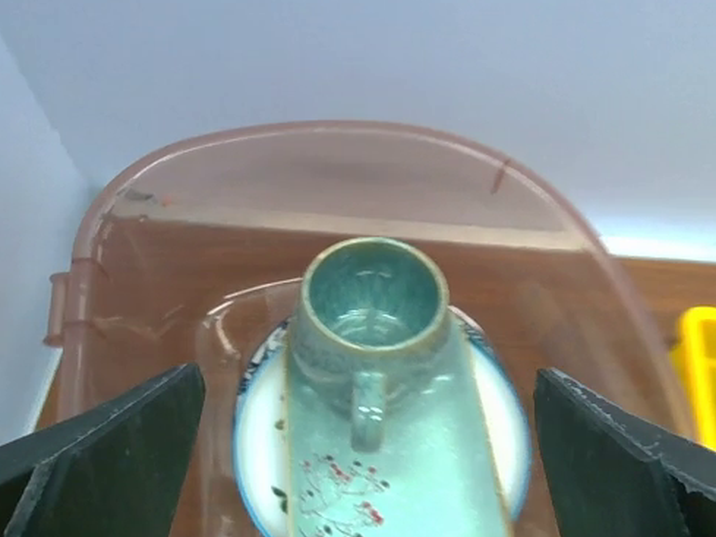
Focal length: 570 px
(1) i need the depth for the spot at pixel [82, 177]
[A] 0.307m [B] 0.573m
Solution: [B]
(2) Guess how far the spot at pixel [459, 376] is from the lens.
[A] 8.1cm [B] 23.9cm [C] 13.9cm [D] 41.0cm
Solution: [D]
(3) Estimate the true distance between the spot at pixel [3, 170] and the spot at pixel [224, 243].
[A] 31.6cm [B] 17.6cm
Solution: [B]
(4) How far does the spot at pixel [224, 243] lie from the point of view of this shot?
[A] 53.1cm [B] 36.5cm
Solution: [A]
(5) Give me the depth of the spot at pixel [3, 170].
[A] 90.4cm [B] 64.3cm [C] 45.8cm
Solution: [C]
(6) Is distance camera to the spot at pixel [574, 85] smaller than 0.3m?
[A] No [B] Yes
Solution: [A]
